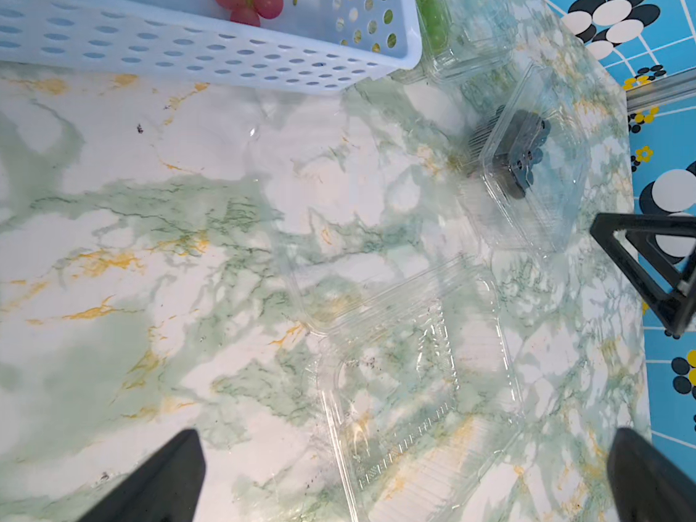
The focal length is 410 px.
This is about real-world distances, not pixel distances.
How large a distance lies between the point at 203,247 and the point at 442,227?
21.6cm

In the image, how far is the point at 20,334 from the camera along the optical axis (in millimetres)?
206

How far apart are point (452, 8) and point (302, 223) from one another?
0.293 meters

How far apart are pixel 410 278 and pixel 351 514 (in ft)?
0.536

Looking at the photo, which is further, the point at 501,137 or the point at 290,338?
the point at 501,137

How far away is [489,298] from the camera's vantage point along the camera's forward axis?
416mm

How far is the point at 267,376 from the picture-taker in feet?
0.890

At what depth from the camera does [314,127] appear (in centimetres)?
30.0

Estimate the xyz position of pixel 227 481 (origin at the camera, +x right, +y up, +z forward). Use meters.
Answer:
(-0.065, -0.113, 0.255)

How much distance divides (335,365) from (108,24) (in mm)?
222

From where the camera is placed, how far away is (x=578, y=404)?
51.8 centimetres

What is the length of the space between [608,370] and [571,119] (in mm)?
352

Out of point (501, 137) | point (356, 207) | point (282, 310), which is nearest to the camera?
point (282, 310)

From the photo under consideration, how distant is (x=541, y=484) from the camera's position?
1.473 ft

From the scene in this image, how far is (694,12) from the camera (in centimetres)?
56.2

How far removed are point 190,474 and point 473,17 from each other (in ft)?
1.588

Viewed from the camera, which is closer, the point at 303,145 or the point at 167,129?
the point at 167,129

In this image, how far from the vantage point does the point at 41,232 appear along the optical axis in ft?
0.688

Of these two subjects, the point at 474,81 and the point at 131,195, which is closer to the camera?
the point at 131,195

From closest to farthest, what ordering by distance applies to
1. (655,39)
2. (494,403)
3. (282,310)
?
(282,310) → (494,403) → (655,39)

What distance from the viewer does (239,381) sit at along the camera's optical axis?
0.261m

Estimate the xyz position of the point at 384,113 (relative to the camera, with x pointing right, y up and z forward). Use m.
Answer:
(0.033, 0.120, 0.344)

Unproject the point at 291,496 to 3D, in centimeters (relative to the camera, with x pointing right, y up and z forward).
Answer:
(-3.2, -13.4, 27.7)
